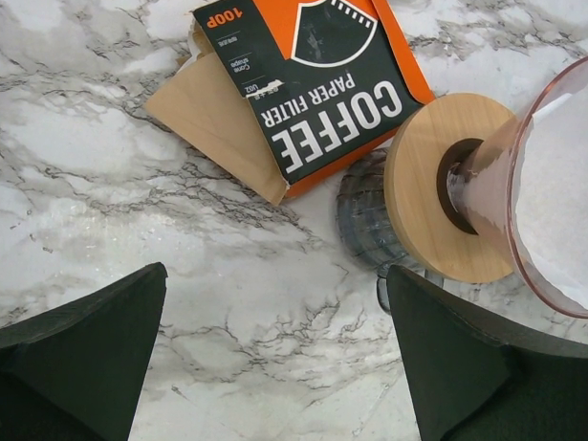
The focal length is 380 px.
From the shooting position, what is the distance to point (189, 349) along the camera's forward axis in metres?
0.28

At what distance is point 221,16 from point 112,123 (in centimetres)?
11.0

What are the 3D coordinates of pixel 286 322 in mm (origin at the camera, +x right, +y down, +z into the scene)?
(-6, 83, 302)

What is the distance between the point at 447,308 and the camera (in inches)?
3.81

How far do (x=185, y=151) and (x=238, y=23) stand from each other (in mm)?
99

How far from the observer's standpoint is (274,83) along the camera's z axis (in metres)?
0.25

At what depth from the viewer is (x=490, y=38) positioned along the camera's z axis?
0.39 metres

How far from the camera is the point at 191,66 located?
25.6 centimetres

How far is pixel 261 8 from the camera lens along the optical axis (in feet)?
0.84

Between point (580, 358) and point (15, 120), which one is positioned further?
point (15, 120)

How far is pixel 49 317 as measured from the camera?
0.09m

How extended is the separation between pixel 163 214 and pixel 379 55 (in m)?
0.20

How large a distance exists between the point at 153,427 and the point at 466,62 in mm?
427

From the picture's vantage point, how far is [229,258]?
0.29 m

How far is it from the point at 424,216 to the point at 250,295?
0.482 feet

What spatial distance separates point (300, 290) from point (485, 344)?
237 millimetres

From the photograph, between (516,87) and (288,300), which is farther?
(516,87)

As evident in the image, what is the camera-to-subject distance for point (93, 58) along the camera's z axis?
0.27m

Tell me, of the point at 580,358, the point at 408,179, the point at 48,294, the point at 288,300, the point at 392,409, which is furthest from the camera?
the point at 392,409

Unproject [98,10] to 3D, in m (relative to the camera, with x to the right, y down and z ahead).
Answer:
(-0.146, -0.156, 0.277)

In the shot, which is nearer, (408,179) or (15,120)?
(408,179)

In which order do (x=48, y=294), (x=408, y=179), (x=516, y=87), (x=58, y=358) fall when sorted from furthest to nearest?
(x=516, y=87) → (x=48, y=294) → (x=408, y=179) → (x=58, y=358)

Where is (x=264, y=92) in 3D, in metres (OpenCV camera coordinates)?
(-0.020, -0.085, 0.250)
